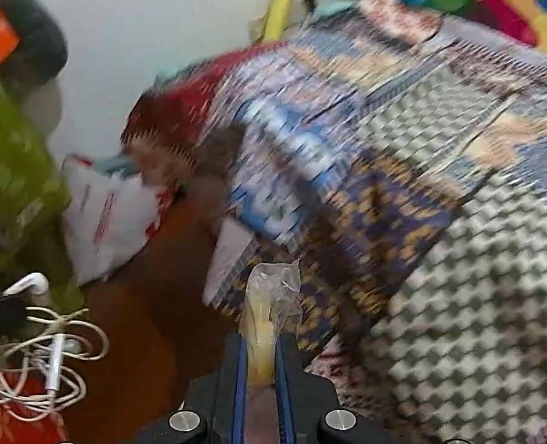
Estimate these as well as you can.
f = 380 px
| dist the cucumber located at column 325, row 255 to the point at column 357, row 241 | not in the image |
| white plastic bag position in the image | column 106, row 220 |
